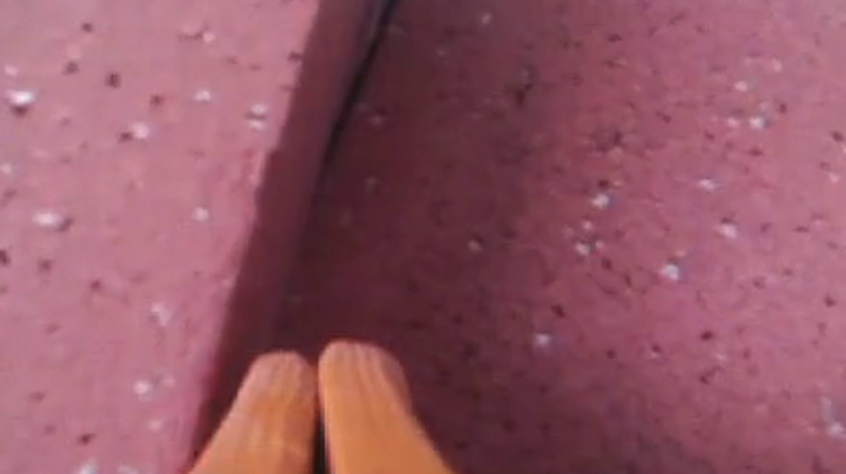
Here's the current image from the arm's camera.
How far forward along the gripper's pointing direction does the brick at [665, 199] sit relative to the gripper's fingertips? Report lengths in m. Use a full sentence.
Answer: The remaining forward travel before the fingers are even with the brick at [665, 199] is 0.047 m.
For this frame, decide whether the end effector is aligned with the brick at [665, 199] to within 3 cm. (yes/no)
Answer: No
